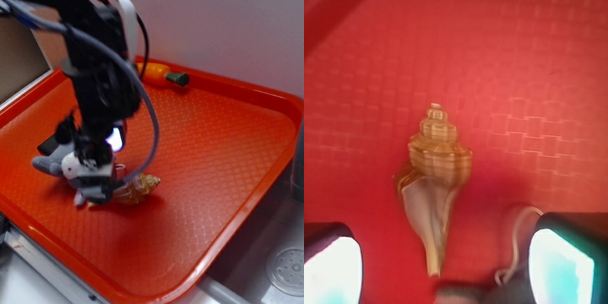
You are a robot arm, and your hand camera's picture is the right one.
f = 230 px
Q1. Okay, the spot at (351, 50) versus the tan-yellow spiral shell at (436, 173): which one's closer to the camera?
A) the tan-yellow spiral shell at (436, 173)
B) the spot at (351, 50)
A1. A)

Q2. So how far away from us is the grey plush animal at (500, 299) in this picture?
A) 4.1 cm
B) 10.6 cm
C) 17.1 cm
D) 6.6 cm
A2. B)

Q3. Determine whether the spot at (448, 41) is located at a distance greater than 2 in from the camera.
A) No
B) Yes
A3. B)

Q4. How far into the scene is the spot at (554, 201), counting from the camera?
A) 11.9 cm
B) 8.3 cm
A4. A)

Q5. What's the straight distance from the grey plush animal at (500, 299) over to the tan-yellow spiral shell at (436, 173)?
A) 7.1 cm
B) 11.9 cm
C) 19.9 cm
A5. A)

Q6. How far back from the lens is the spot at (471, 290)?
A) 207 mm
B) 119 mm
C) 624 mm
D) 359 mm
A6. B)

